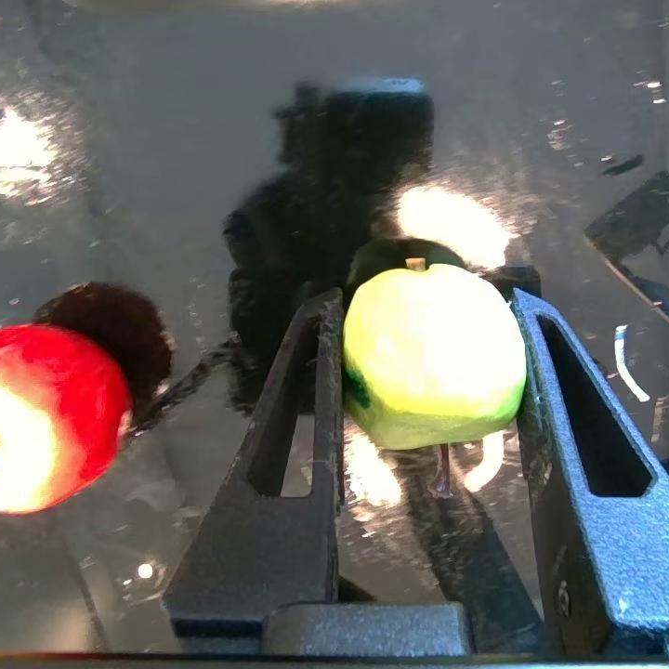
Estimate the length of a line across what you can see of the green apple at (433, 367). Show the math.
True size ≈ 2.9 cm
Edges: (422, 269), (443, 443)
Apparent size = sqrt((443 - 422)^2 + (443 - 269)^2) = 175 px
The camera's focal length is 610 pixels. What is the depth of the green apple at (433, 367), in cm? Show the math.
Depth = focal length * true size / apparent size = 610 * 2.9 / 175 = 10.1 cm
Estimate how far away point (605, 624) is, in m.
0.063
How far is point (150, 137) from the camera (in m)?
0.114
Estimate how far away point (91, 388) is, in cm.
10.7
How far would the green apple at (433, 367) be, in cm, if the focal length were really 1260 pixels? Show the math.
Depth = focal length * true size / apparent size = 1260 * 2.9 / 175 = 20.9 cm
